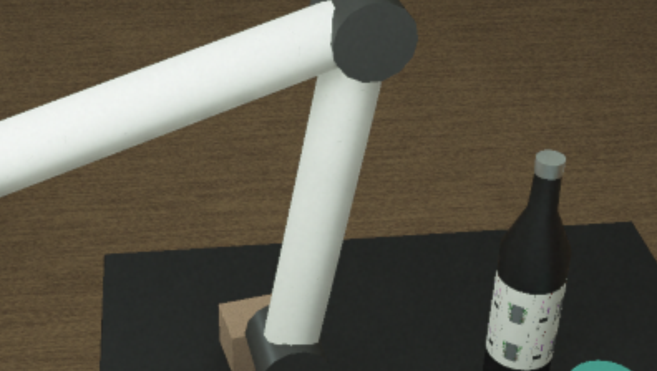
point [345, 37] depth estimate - 0.89 metres
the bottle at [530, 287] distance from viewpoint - 1.21 metres
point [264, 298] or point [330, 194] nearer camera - Point [330, 194]
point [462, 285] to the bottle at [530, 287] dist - 0.26 metres
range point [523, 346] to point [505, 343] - 0.02 metres
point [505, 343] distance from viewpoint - 1.26 metres
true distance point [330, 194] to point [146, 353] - 0.46 metres
